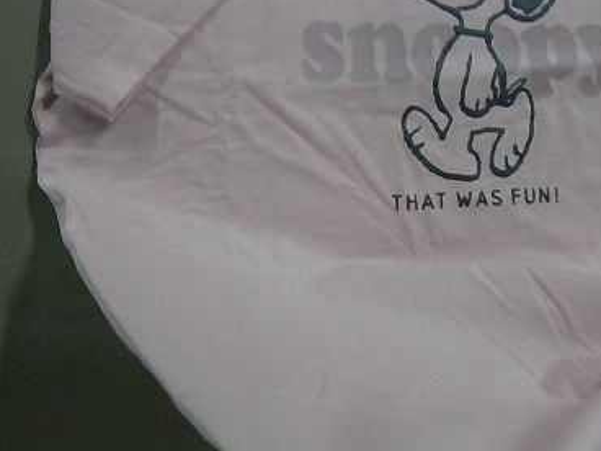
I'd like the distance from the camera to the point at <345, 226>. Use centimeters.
42.9
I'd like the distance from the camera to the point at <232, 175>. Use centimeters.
41.8
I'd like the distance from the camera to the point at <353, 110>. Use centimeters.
43.8
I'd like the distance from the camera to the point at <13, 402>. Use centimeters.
40.8
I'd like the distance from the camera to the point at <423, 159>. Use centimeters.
44.6
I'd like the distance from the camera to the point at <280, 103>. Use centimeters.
42.7
